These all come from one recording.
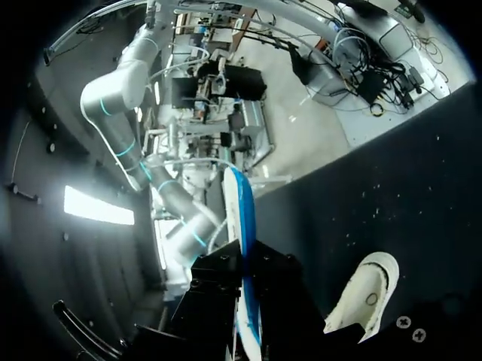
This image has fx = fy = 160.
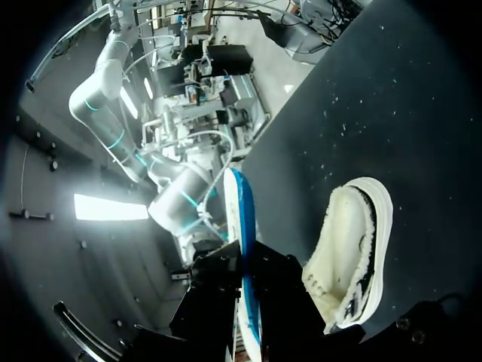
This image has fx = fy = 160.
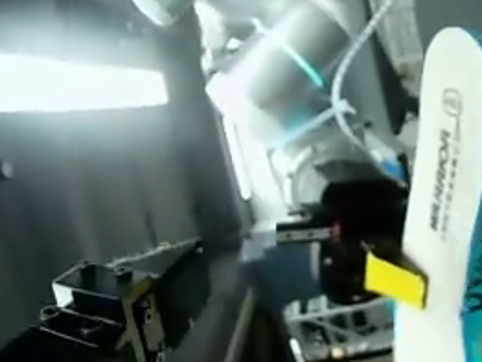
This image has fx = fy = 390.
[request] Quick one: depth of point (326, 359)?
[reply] Its depth is about 153.3 inches.
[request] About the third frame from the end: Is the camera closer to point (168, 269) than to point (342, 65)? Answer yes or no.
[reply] No.
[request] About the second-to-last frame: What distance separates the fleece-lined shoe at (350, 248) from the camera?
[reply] That's 7.2 inches.
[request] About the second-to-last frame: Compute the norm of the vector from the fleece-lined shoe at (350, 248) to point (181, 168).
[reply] Approximately 15.9 inches.
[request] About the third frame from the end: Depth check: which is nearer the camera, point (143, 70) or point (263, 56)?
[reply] Point (143, 70) is closer.
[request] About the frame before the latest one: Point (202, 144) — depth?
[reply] It's 159.0 inches away.
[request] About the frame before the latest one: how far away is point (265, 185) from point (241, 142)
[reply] Just about 97.2 inches.
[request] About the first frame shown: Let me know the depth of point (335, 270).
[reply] I'd say 9.9 inches.
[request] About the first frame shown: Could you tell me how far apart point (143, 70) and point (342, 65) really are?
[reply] About 34.4 inches, straight-line.
